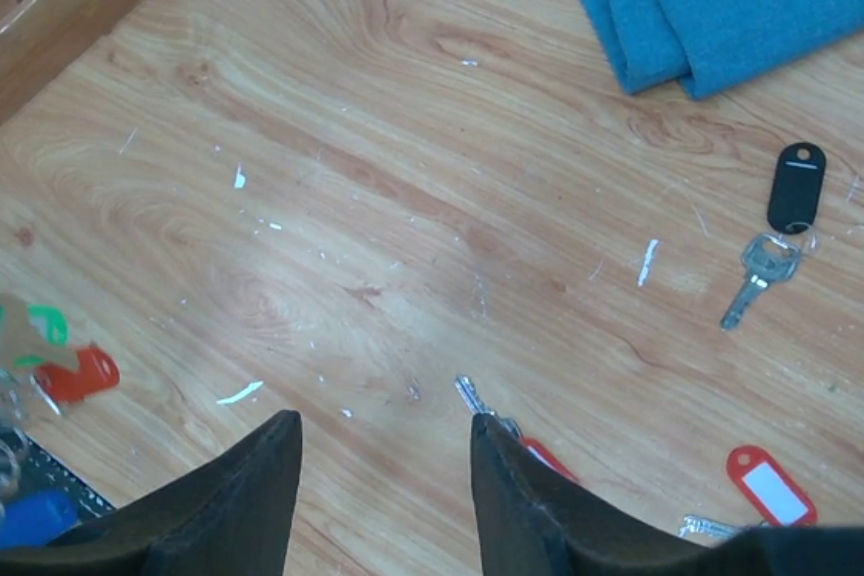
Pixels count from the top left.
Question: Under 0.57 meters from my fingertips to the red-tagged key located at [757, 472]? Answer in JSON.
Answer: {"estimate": true}

